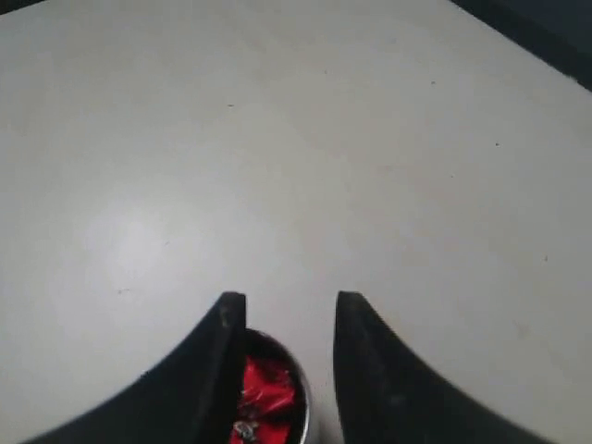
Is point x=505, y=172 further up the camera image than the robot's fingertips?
Yes.
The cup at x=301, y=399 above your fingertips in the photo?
No.
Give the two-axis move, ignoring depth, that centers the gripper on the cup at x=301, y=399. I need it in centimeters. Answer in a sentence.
The alignment correction needed for the cup at x=301, y=399 in the gripper's frame is 0.4 cm right and 6.3 cm down.
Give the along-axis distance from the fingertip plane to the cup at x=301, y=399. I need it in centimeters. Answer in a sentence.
Projected onto the approach axis, the distance from the fingertips to the cup at x=301, y=399 comes to 4.0 cm.
